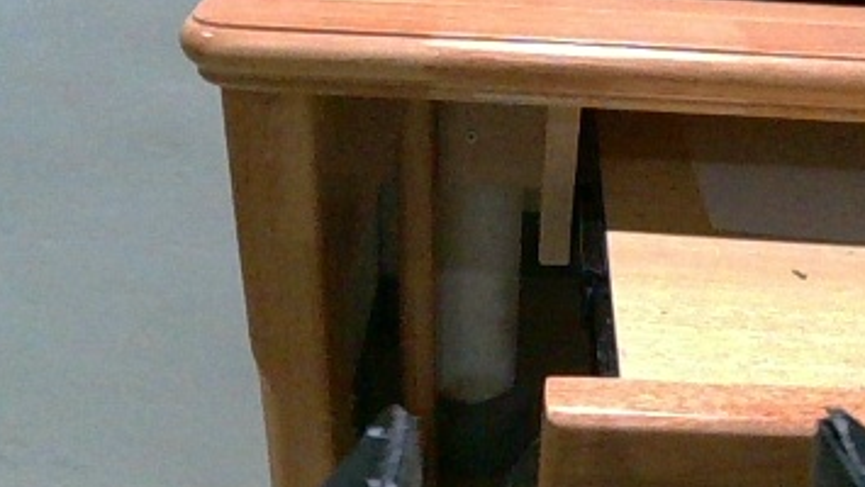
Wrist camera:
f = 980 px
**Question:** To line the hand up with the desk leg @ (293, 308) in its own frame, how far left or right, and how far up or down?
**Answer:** 11.5 centimetres left, then 17.1 centimetres down

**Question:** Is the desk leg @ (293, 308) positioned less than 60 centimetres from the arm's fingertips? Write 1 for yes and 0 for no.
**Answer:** 1

